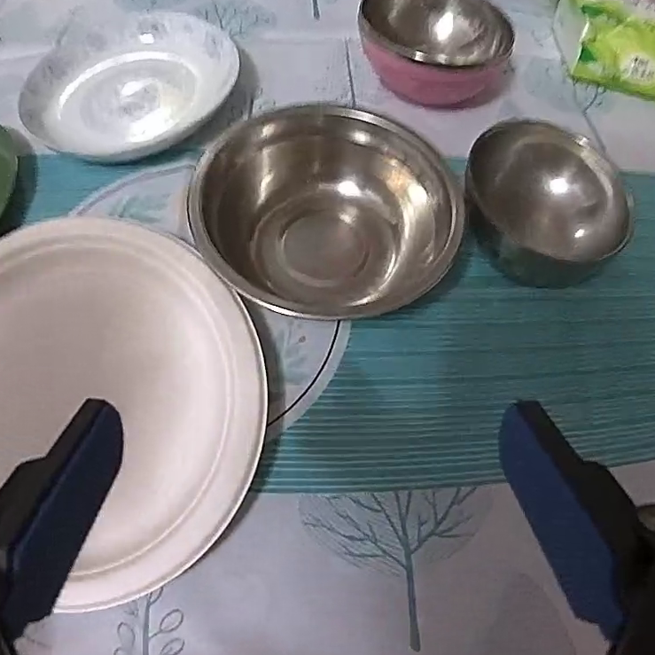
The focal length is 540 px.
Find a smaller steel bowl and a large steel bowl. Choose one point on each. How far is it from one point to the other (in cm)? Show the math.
Smaller steel bowl: at (549, 201), depth: about 32.2 cm
Large steel bowl: at (328, 214), depth: about 34.6 cm
Offset across the image: about 14.2 cm
Depth offset = 34.6 - 32.2 = 2.4 cm
Total distance = sqrt(offset across the image^2 + depth offset^2) = sqrt(14.2^2 + 2.4^2) = 14.4 cm
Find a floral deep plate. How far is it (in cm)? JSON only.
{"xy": [133, 90], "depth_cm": 40.8}
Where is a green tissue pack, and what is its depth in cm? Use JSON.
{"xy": [629, 46], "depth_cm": 41.6}
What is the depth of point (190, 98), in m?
0.403
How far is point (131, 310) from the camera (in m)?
0.303
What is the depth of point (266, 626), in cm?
21.3
